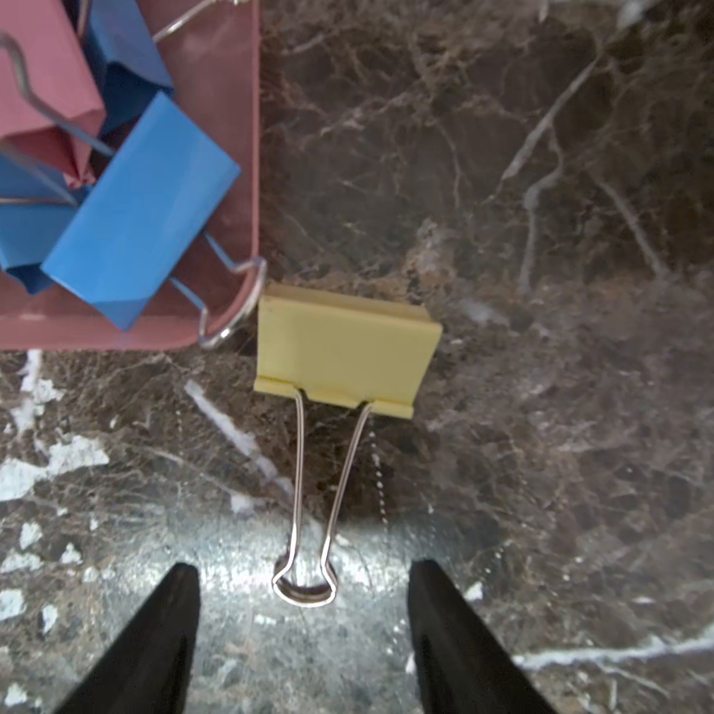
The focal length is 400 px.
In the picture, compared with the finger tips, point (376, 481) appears higher.
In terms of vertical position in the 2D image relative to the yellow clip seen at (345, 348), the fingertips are further down.
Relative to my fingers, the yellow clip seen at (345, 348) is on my right.
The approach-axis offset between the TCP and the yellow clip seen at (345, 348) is 0.04 m.
